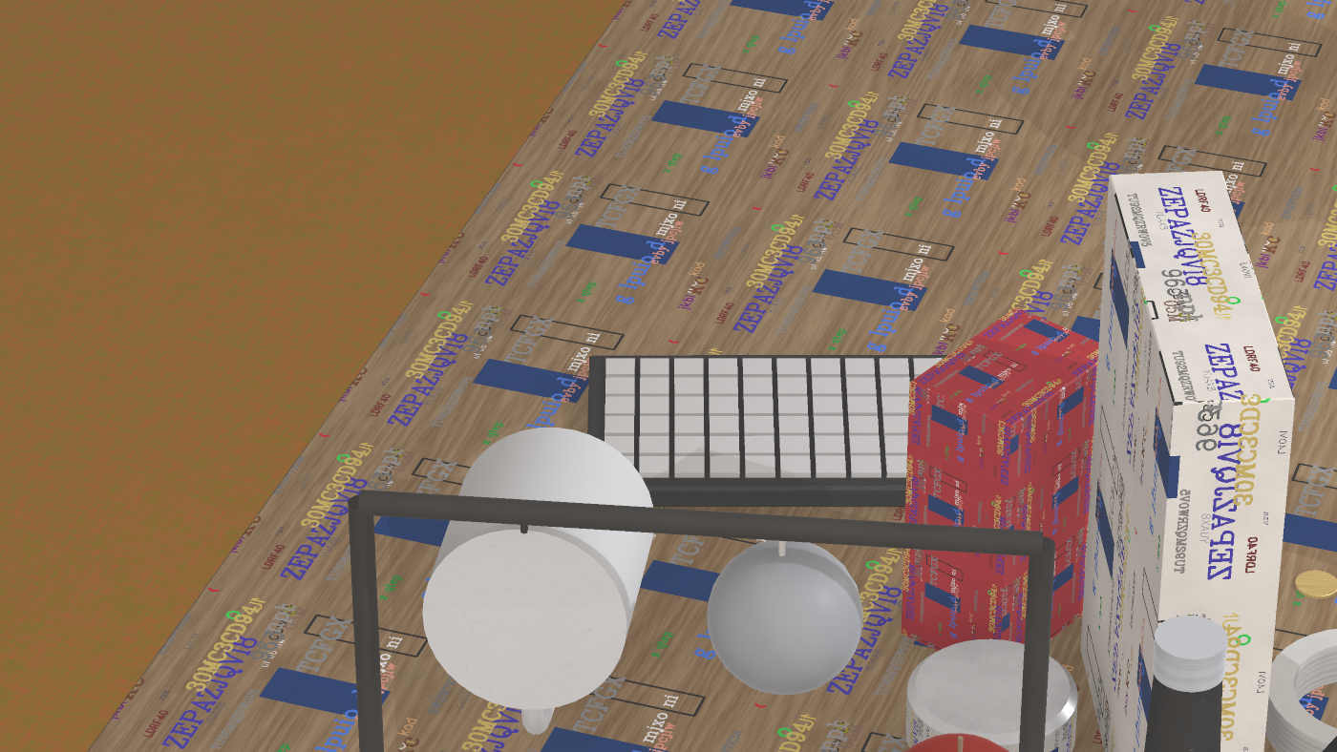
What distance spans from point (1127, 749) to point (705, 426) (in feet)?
1.267

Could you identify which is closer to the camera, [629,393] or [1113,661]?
[1113,661]

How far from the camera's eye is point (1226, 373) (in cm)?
213.6

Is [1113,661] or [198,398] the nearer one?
[1113,661]

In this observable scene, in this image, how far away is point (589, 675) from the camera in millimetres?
2039

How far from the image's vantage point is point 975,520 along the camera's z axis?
7.794 ft

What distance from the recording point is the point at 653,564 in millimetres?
2502

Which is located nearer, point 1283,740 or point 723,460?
point 1283,740

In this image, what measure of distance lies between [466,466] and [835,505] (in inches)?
8.01

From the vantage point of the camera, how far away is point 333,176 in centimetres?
406.1

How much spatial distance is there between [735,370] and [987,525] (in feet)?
0.956

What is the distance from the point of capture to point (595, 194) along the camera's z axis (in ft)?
9.220

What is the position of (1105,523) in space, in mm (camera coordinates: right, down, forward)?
(216, 73, 2336)

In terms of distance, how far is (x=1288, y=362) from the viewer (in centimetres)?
266.1

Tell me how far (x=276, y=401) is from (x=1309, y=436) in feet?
4.433

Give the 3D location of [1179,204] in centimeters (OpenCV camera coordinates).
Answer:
(24.4, -8.2, 225.6)

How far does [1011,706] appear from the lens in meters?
2.344
